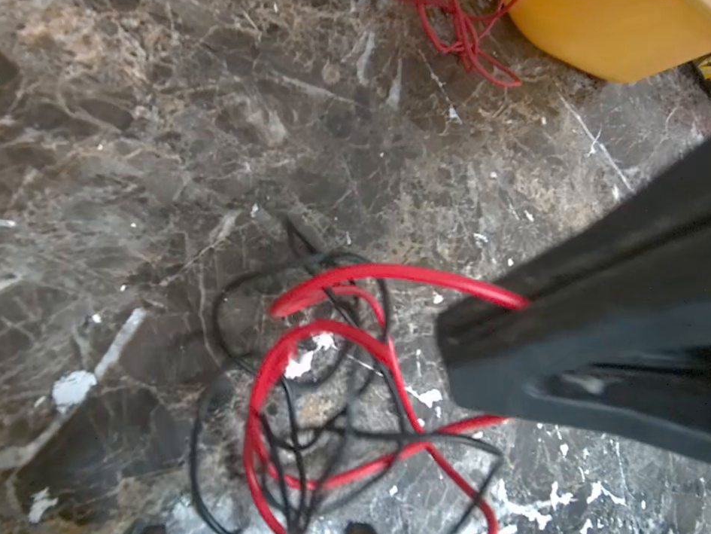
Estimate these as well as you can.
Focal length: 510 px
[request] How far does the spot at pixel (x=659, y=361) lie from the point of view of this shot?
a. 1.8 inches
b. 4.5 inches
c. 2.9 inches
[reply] b. 4.5 inches
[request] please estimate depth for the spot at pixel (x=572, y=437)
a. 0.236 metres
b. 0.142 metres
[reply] a. 0.236 metres
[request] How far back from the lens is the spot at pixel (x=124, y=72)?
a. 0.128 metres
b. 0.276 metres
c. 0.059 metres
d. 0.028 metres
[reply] a. 0.128 metres
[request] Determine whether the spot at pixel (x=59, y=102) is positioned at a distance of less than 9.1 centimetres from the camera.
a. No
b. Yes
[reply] a. No
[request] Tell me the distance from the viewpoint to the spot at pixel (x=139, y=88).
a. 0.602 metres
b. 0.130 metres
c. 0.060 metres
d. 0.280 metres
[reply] b. 0.130 metres
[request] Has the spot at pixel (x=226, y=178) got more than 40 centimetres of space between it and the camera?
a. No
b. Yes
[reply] a. No
